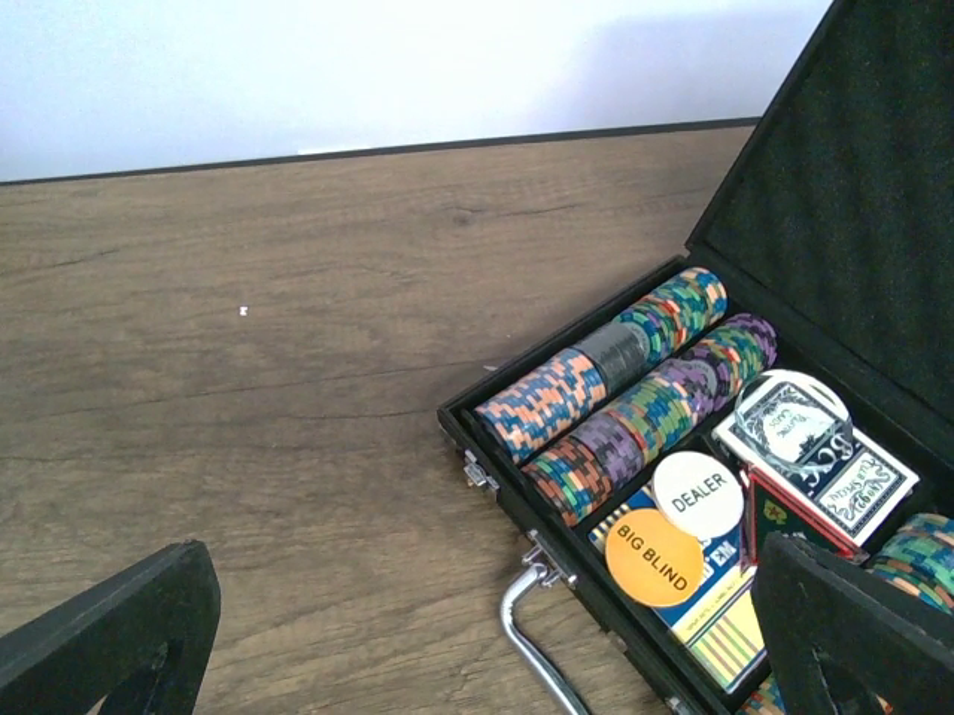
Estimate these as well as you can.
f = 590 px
What is the Euclidean distance from the gripper fingertips to the silver handle?

8.4 inches

how far do the fingers have to go forward to get to the lid seen at <829, 212>

10.3 inches

Tool tip moves 5 inches along its heading. Still short of the white DEALER button seen at <696, 492> afterwards? (yes/no)

yes

Please report the distance between the fingertips and the orange BIG BLIND button seen at <653, 559>.

8.4 inches

